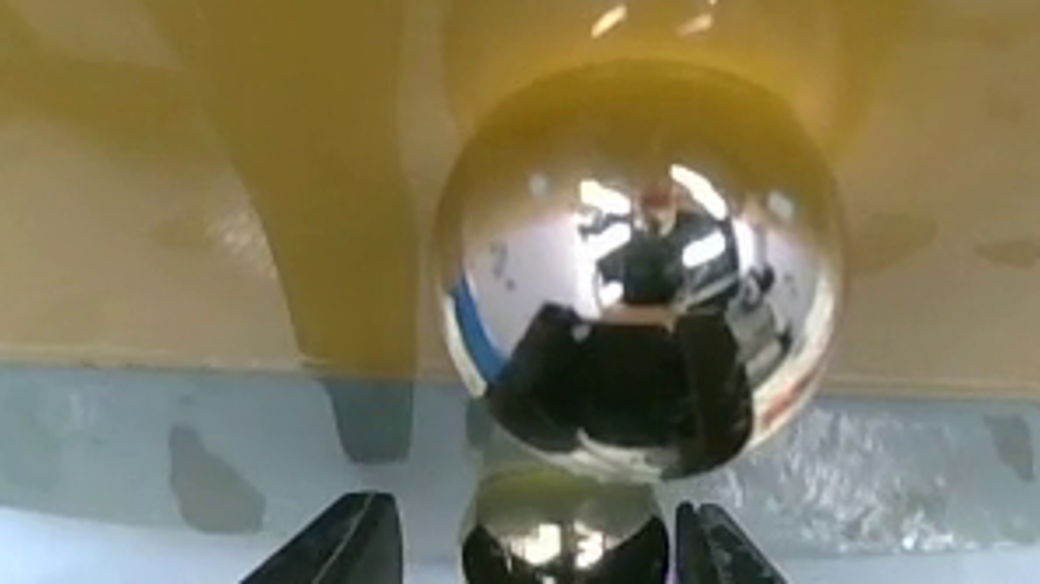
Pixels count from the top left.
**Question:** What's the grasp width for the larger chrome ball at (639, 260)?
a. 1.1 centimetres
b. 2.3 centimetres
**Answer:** b

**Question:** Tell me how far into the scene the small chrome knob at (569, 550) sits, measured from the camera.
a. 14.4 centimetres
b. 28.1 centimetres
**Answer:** a

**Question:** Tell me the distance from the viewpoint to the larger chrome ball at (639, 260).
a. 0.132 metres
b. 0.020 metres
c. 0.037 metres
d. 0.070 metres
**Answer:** d

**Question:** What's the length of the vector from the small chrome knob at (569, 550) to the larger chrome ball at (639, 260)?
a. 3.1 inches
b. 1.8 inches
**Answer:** a

